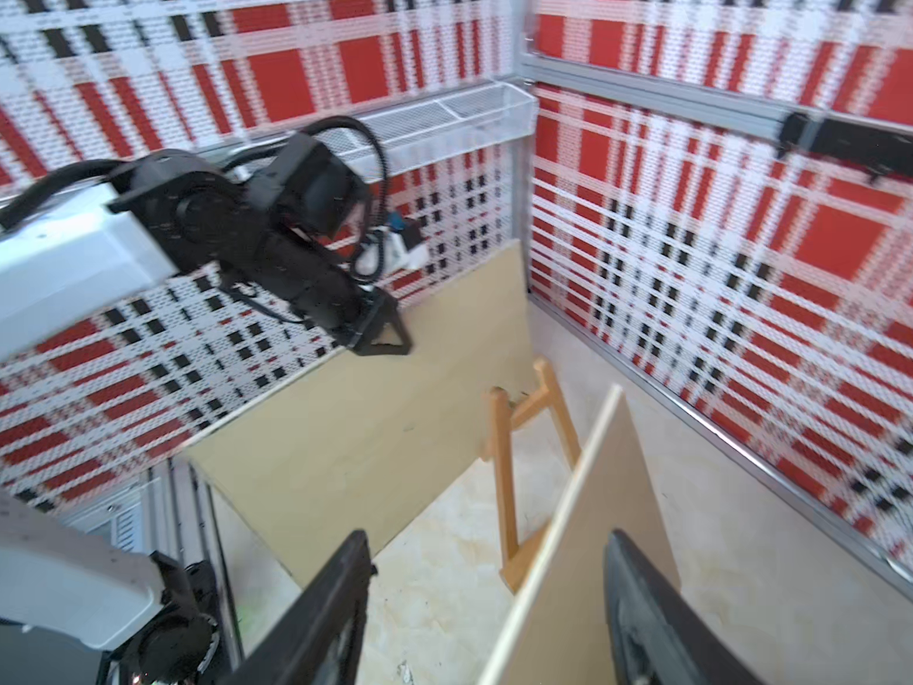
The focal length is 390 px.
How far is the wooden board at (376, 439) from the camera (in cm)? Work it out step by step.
True span: about 43.8 cm
Edge pixels: (246, 521), (530, 343)
Span in pixels = sqrt((530 - 246)^2 + (521 - 343)^2) = 335 px
Depth = focal length * true span / span in pixels = 390 * 43.8 / 335 = 51.0 cm
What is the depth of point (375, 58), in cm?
56.0
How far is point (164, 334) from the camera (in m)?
0.581
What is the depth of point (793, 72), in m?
0.414
